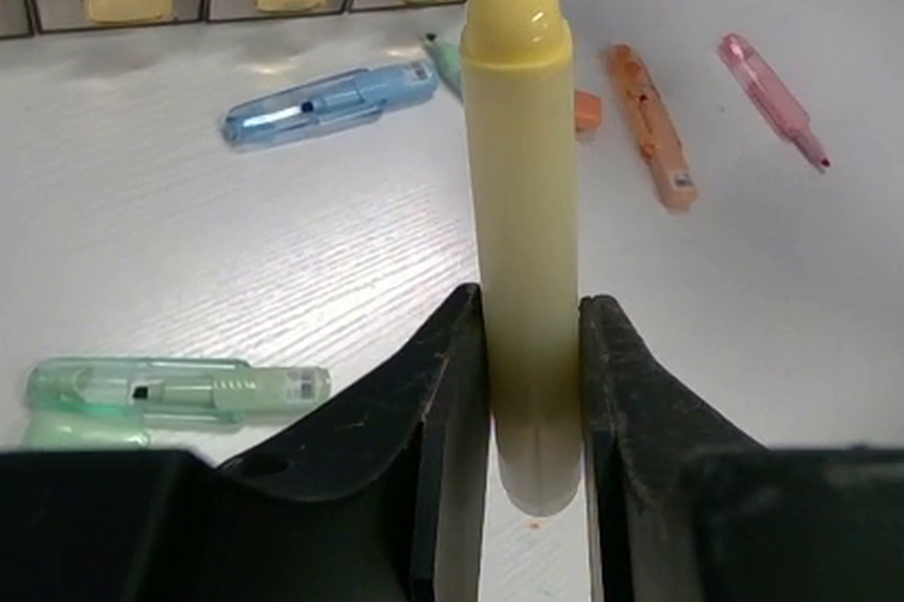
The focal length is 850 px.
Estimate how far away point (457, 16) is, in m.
0.525
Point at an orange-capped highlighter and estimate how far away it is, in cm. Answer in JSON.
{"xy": [648, 120], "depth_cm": 53.2}
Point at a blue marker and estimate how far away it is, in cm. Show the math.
Pixel: (355, 98)
Edge pixels: (227, 136), (435, 75)
Span in the image = sqrt((435 - 227)**2 + (136 - 75)**2) = 217 px
Real span ~ 11.8 cm
Depth = focal length * real span / span in the image = 850 * 11.8 / 217 = 46.2 cm
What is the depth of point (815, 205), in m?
0.569
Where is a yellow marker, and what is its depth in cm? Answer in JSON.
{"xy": [518, 51], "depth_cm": 10.1}
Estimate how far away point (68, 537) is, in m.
0.033
